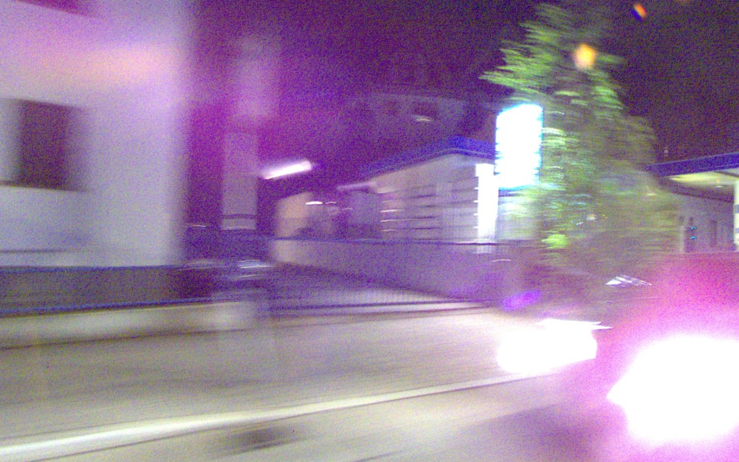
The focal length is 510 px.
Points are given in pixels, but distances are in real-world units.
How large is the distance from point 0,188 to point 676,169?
30208 millimetres

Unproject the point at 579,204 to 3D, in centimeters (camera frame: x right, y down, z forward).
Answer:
(428, -52, 1007)

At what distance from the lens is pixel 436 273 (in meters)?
13.3

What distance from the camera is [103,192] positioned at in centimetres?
991

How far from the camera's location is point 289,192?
89.4ft

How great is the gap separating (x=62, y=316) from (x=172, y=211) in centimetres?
343

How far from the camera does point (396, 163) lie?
1000 inches

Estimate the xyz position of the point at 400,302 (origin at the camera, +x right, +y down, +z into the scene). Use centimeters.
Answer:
(61, 133, 990)

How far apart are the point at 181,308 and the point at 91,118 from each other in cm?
416

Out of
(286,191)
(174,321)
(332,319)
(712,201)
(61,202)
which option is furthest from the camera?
(712,201)

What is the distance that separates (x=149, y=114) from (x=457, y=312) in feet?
22.3

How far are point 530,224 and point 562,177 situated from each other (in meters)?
2.21

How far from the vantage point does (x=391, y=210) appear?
1700cm

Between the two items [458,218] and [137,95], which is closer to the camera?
[137,95]

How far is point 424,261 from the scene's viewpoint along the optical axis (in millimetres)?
13934

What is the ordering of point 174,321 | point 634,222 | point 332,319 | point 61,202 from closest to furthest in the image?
1. point 174,321
2. point 332,319
3. point 634,222
4. point 61,202

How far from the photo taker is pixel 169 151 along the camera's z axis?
33.9 feet

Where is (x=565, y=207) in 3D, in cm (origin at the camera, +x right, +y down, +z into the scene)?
(405, -46, 1023)

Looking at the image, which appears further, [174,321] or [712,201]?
[712,201]

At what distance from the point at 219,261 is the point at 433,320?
11.5 feet

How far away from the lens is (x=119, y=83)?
10027mm

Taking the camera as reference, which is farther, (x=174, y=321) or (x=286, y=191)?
(x=286, y=191)

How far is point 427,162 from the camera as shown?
22.6 m
